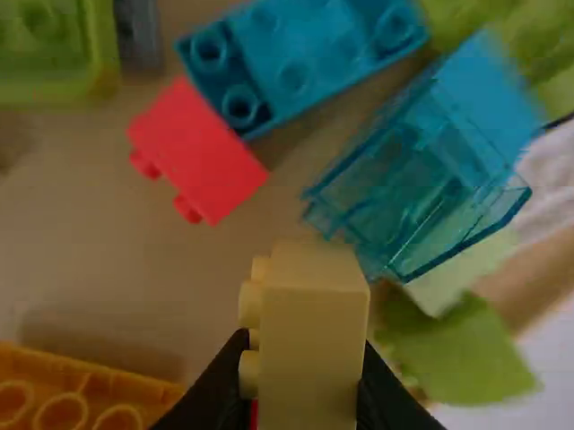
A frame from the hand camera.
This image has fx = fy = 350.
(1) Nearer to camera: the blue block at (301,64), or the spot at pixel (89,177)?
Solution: Pretty sure it's the blue block at (301,64).
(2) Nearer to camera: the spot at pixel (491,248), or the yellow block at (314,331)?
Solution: Pretty sure it's the yellow block at (314,331).
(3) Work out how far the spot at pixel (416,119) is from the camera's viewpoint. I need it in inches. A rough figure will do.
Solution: Depth: 3 in.
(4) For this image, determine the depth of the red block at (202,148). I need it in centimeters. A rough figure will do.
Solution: I'd estimate 8 cm.
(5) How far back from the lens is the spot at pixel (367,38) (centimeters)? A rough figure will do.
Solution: The spot at pixel (367,38) sits about 9 cm away.
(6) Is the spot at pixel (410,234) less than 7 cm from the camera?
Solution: no
